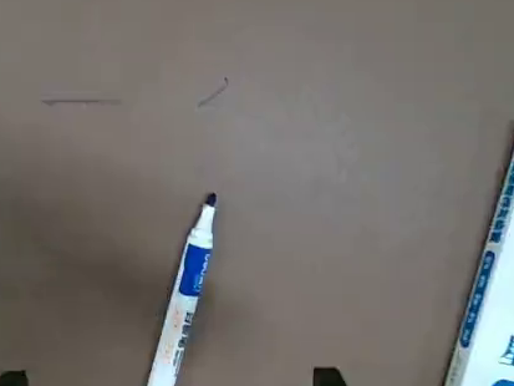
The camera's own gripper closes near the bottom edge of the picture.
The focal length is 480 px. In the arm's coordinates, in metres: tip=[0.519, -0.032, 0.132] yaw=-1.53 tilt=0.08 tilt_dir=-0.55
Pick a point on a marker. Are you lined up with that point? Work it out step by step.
Marker: at (196, 257)
Spot straight below the gripper: (178, 291)
Gap right in the image ≈ 0.010 m
Gap up in the image ≈ 0.019 m
Image right, in the arm's axes = (cos(yaw), sin(yaw)) = (cos(-1.53), sin(-1.53)) = (0.041, -0.999)
Image up, in the arm's axes = (-sin(yaw), cos(yaw)) = (0.999, 0.041)
Move = gap right × image right + gap up × image up = 0.010 × (0.041, -0.999) + 0.019 × (0.999, 0.041) = (0.019, -0.009) m
Target = tip + move = (0.519, -0.032) + (0.019, -0.009) = (0.538, -0.041) m
Length of the move = √(0.019² + (-0.009)²) = 0.021 m
Lined up (within 0.02 m)? 0.021 ≥ 0.02, so no
